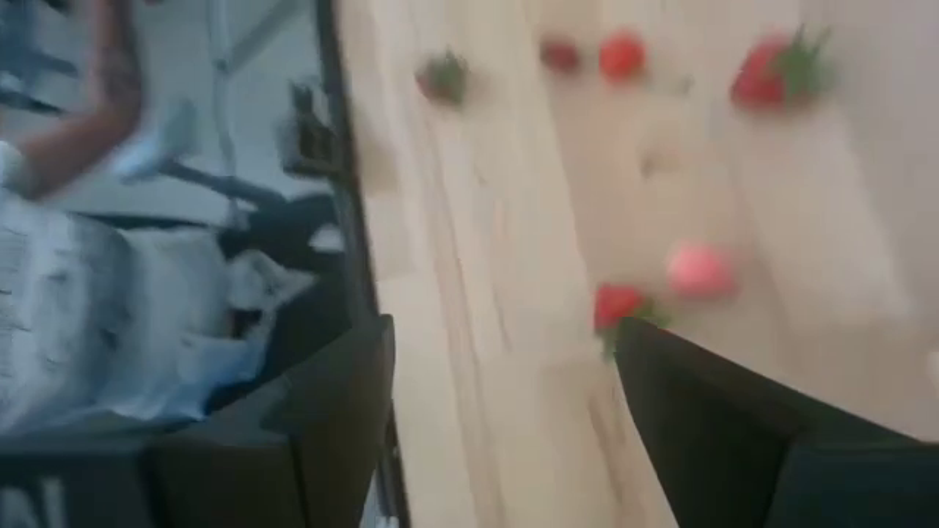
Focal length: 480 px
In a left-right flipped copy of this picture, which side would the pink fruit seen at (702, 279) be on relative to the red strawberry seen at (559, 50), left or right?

left

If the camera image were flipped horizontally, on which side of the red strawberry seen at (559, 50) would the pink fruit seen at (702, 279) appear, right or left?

left

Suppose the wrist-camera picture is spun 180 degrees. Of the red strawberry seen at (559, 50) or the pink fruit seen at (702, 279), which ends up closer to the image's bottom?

the red strawberry

